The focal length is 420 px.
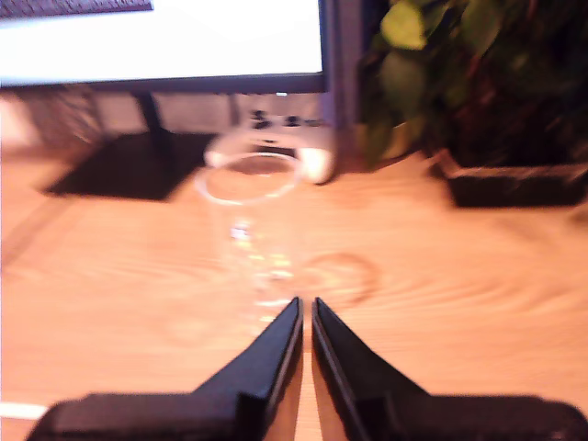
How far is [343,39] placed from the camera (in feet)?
1.733

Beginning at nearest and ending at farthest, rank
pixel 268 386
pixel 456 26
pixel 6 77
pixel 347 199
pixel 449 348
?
pixel 268 386 < pixel 449 348 < pixel 456 26 < pixel 347 199 < pixel 6 77

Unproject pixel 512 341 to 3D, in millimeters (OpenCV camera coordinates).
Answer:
(135, 77, 267)

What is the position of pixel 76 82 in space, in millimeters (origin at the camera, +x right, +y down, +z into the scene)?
(-243, -151, 459)

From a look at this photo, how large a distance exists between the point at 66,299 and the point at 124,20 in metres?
0.267

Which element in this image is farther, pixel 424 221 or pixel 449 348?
pixel 424 221

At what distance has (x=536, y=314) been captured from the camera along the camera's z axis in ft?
0.928

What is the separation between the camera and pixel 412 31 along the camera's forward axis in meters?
0.343

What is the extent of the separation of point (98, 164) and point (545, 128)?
53.7 cm

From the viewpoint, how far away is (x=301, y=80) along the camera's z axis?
0.393 meters

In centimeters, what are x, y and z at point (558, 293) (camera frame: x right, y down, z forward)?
(18.3, 5.2, 29.7)

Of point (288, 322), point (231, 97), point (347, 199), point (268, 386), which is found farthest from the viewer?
point (231, 97)

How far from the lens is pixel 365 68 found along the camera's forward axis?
49.1 centimetres

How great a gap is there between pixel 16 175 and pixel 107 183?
0.522 ft

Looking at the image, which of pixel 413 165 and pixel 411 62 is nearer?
pixel 411 62

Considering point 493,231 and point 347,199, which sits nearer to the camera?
point 493,231

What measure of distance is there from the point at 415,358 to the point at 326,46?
0.892 ft

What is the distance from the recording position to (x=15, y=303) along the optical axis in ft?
1.145

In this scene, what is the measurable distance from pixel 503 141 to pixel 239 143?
294 mm

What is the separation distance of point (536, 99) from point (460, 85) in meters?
0.099

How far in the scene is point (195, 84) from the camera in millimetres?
422

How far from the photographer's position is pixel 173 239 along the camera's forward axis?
405 millimetres

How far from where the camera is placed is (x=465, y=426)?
0.172 feet
